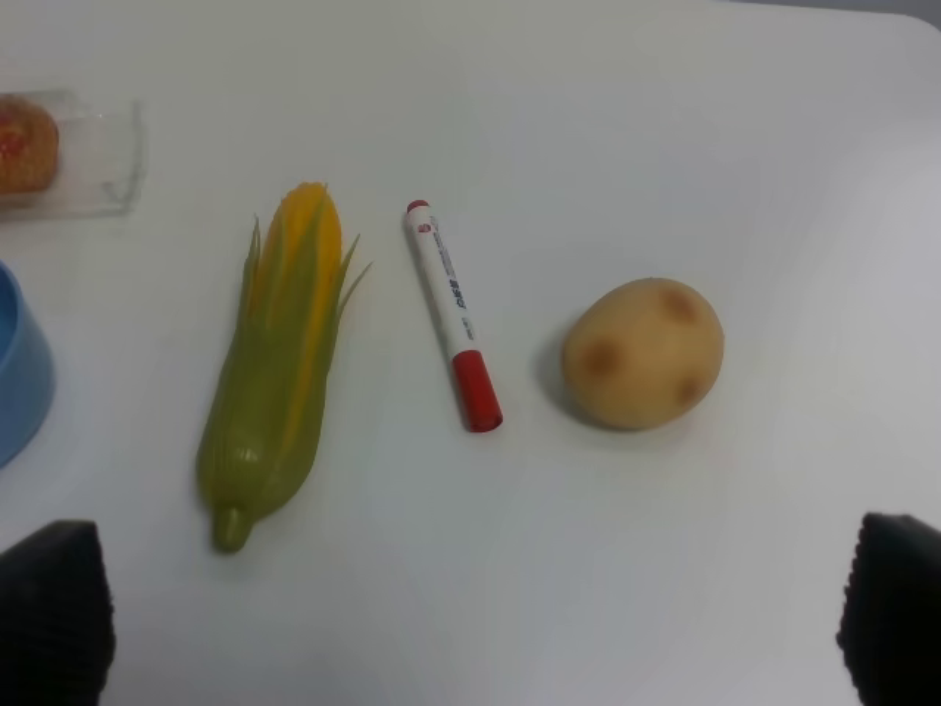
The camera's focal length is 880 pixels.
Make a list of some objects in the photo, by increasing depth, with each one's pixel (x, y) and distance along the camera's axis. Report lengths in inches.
- brown potato: [647, 352], 15.1 in
- red and white marker: [481, 405], 16.2 in
- clear plastic bag: [100, 168], 20.3 in

